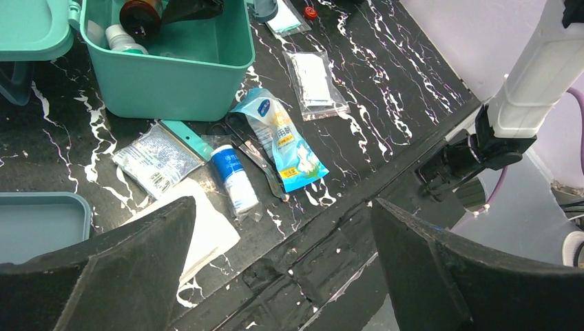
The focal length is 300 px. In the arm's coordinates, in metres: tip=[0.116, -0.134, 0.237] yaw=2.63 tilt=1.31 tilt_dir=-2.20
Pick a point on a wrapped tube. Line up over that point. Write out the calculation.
Wrapped tube: at (234, 181)
Spot straight below the gripper: (205, 254)
Error right in the image ≈ 0.023 m
Error up in the image ≈ 0.086 m
Image right, in the arm's axes = (cos(yaw), sin(yaw)) = (cos(2.63), sin(2.63)) = (-0.872, 0.490)
Image up, in the arm's axes = (-sin(yaw), cos(yaw)) = (-0.490, -0.872)
Move = error right × image right + error up × image up = 0.023 × (-0.872, 0.490) + 0.086 × (-0.490, -0.872) = (-0.062, -0.064) m
New position = tip + move = (0.116, -0.134) + (-0.062, -0.064) = (0.054, -0.198) m
Distance to move = √((-0.062)² + (-0.064)²) = 0.089 m
Already lined up (within 0.02 m)? 0.089 ≥ 0.02, so no
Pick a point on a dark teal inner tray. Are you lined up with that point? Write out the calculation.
Dark teal inner tray: at (41, 221)
Spot straight below the gripper: (205, 254)
Error right in the image ≈ -0.161 m
Error up in the image ≈ 0.024 m
Image right, in the arm's axes = (cos(yaw), sin(yaw)) = (cos(2.63), sin(2.63)) = (-0.872, 0.490)
Image up, in the arm's axes = (-sin(yaw), cos(yaw)) = (-0.490, -0.872)
Move = error right × image right + error up × image up = -0.161 × (-0.872, 0.490) + 0.024 × (-0.490, -0.872) = (0.129, -0.100) m
New position = tip + move = (0.116, -0.134) + (0.129, -0.100) = (0.245, -0.234) m
Distance to move = √(0.129² + (-0.100)²) = 0.163 m
Lined up (within 0.02 m)? 0.163 ≥ 0.02, so no
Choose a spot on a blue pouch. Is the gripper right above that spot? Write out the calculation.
Blue pouch: at (279, 138)
Spot straight below the gripper: (205, 254)
Error right in the image ≈ 0.076 m
Error up in the image ≈ 0.152 m
Image right, in the arm's axes = (cos(yaw), sin(yaw)) = (cos(2.63), sin(2.63)) = (-0.872, 0.490)
Image up, in the arm's axes = (-sin(yaw), cos(yaw)) = (-0.490, -0.872)
Move = error right × image right + error up × image up = 0.076 × (-0.872, 0.490) + 0.152 × (-0.490, -0.872) = (-0.141, -0.095) m
New position = tip + move = (0.116, -0.134) + (-0.141, -0.095) = (-0.025, -0.229) m
Distance to move = √((-0.141)² + (-0.095)²) = 0.170 m
Lined up (within 0.02 m)? 0.170 ≥ 0.02, so no
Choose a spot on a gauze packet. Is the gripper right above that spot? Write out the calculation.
Gauze packet: at (155, 158)
Spot straight below the gripper: (205, 254)
Error right in the image ≈ -0.069 m
Error up in the image ≈ 0.105 m
Image right, in the arm's axes = (cos(yaw), sin(yaw)) = (cos(2.63), sin(2.63)) = (-0.872, 0.490)
Image up, in the arm's axes = (-sin(yaw), cos(yaw)) = (-0.490, -0.872)
Move = error right × image right + error up × image up = -0.069 × (-0.872, 0.490) + 0.105 × (-0.490, -0.872) = (0.009, -0.125) m
New position = tip + move = (0.116, -0.134) + (0.009, -0.125) = (0.125, -0.259) m
Distance to move = √(0.009² + (-0.125)²) = 0.125 m
Lined up (within 0.02 m)? 0.125 ≥ 0.02, so no
